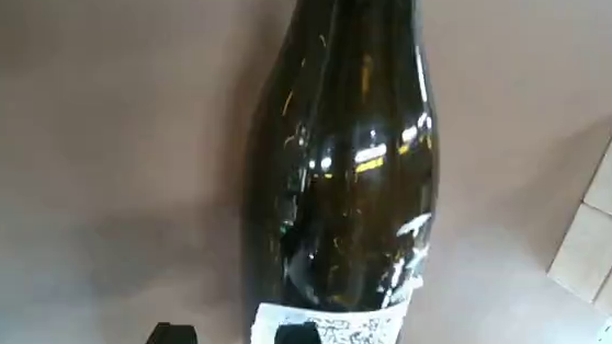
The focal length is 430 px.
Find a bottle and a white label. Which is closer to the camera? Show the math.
Bottle: at (340, 198), depth ~ 15.4 cm
White label: at (360, 340), depth ~ 18.1 cm
Depths: 15.4 < 18.1
Closer to the camera: bottle
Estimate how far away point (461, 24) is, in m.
0.229
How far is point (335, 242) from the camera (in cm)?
15.9
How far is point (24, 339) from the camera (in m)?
0.202
